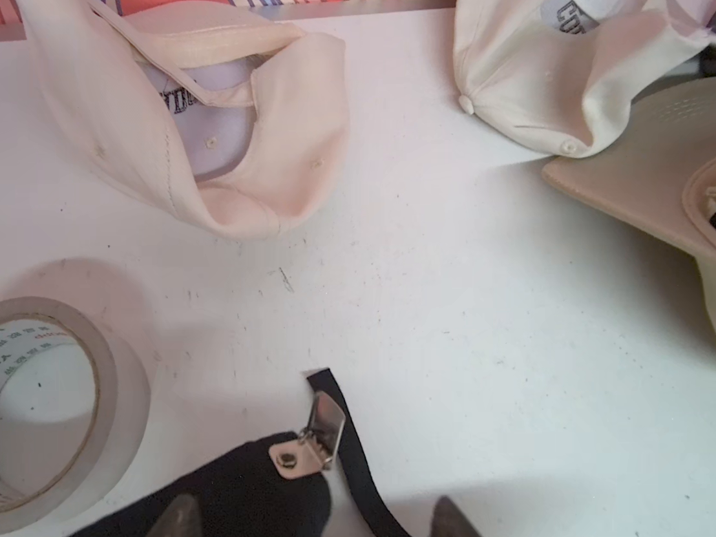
Numbering them 1 and 2 from the right in this photo, which gets number 1, the tape roll or the metal buckle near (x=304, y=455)? Answer: the metal buckle
Were the wrist camera rolled upside down about its lens axis, would the tape roll show up to the left or right of the metal buckle? Answer: right
